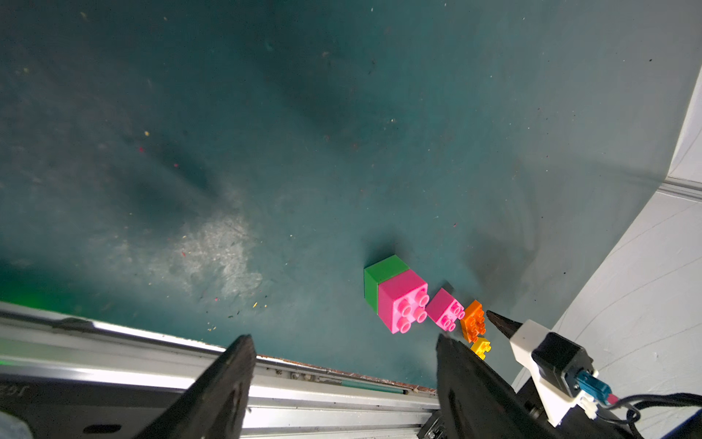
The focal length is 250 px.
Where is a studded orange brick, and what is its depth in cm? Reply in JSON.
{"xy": [474, 319], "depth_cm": 32.2}
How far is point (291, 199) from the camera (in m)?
0.14
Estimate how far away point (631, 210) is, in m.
0.58
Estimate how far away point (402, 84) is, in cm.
15.4
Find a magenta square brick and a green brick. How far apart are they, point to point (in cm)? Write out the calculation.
Magenta square brick: pixel (403, 297), depth ≈ 17.2 cm
Green brick: pixel (381, 271), depth ≈ 19.2 cm
Offset in the image plane ≈ 1.8 cm
Depth offset = 19.2 - 17.2 = 2.0 cm
Total distance = √(offset in the image plane² + depth offset²) = √(1.8² + 2.0²) = 2.7 cm
